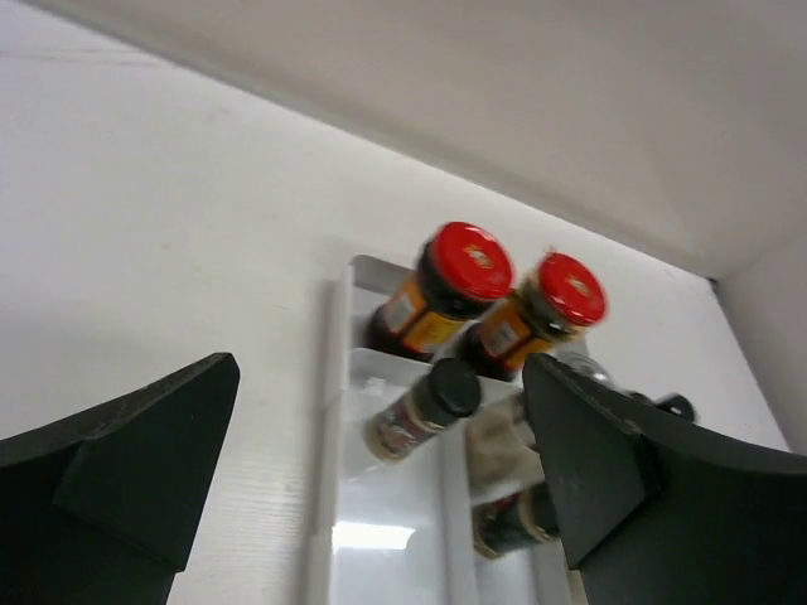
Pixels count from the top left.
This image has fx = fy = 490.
Ignore everything else; how wide is the small dark black-capped jar at 447,396 (inches)?
1.3

What's the camera's distance to the small dark black-capped jar at 447,396 (inches)?
11.8

